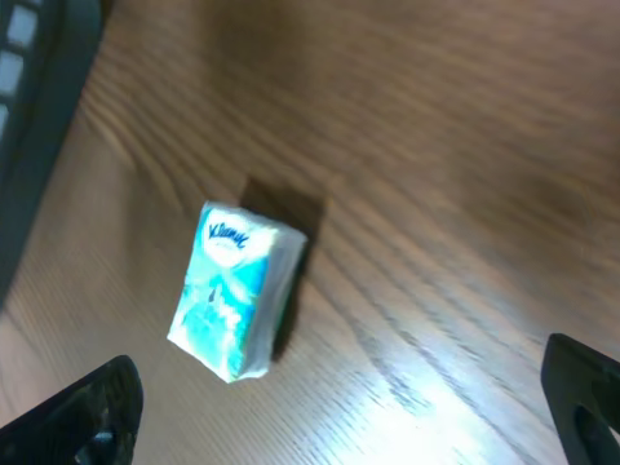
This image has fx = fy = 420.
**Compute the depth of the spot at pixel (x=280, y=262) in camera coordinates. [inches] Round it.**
8 inches

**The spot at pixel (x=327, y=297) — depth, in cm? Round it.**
20 centimetres

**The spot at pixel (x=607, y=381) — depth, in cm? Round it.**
7 centimetres

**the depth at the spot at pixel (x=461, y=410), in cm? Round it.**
16 centimetres

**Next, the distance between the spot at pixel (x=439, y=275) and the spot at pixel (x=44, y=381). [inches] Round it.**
13 inches

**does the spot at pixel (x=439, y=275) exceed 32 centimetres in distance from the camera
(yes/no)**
no

